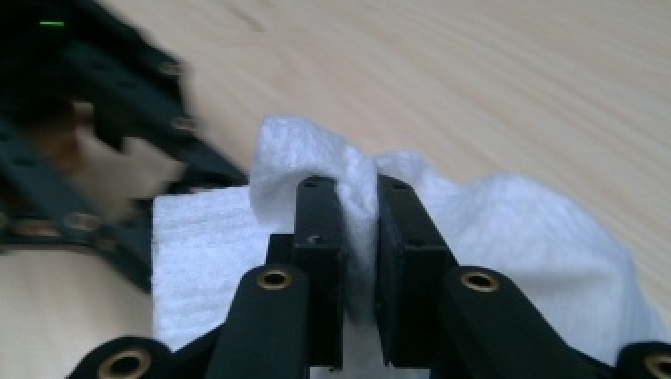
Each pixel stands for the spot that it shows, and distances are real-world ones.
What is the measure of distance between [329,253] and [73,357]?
146 millimetres

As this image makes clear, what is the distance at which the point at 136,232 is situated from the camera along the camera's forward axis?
12.2cm

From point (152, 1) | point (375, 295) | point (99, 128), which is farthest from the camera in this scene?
point (152, 1)

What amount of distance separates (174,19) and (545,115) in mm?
269

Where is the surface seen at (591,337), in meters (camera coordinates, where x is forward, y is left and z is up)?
(0.103, -0.057, -0.033)

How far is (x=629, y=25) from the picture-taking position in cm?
30.6

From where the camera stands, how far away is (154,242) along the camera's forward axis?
103mm

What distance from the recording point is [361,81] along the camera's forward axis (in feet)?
0.889

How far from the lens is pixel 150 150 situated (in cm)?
23.5

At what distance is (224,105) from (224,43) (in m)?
0.071

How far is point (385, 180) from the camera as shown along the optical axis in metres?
0.098

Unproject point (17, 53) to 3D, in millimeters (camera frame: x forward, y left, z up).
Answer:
(126, 98, 42)

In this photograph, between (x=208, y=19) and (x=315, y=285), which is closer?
(x=315, y=285)

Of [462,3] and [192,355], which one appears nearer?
[192,355]

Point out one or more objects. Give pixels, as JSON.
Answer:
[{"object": "wipe", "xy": [504, 228]}]

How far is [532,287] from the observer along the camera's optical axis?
0.101 metres

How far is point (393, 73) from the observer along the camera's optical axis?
275 mm

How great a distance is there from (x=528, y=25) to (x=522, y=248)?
0.849ft
